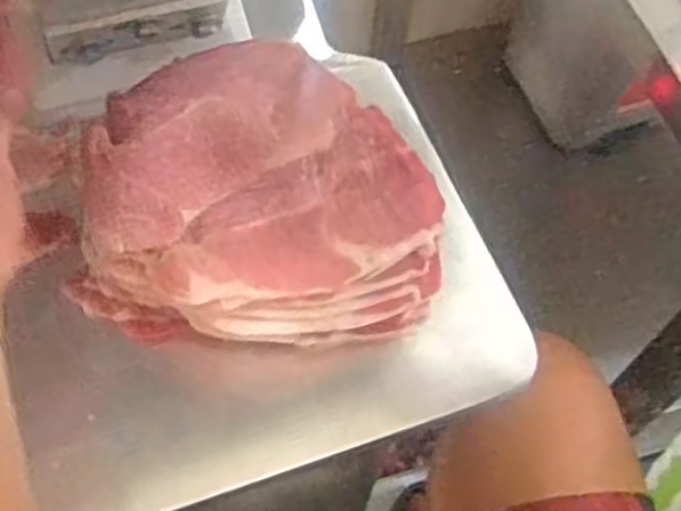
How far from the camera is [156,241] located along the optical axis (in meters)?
0.381

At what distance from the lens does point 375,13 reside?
1.157 m

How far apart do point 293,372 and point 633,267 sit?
779 millimetres

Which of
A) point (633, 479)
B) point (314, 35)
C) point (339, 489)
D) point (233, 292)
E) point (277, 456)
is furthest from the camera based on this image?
point (339, 489)

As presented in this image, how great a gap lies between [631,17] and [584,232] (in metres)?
0.593

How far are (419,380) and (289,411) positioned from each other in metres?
0.071

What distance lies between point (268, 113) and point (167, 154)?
5.4 cm

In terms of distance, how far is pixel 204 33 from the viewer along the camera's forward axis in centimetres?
47.4

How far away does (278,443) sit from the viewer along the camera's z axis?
1.443 feet

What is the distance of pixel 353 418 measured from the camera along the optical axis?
45.0cm

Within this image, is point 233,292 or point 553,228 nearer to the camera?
point 233,292

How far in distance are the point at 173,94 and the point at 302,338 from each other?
133mm

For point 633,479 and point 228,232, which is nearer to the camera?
point 228,232

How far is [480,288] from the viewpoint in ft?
1.479

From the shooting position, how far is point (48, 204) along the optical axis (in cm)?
44.8

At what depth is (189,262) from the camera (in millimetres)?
379

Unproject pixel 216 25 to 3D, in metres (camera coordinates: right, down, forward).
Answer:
(-0.070, -0.130, 0.476)

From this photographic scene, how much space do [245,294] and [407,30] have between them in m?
0.877

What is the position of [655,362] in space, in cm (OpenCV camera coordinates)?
(25.4, 8.6, 68.9)

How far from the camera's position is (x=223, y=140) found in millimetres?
397

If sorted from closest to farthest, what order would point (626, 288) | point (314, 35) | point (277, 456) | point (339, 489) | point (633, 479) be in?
point (277, 456)
point (314, 35)
point (633, 479)
point (339, 489)
point (626, 288)

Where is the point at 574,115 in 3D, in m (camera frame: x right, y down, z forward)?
(0.309, -0.185, 1.127)

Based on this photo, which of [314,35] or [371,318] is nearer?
[371,318]
